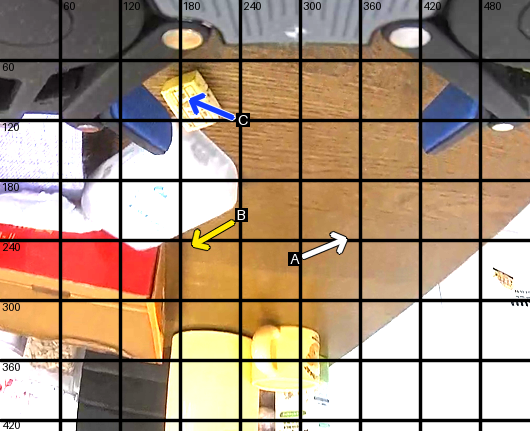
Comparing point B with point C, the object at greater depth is point B.
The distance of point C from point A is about 190 mm.
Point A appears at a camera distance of 333 mm.
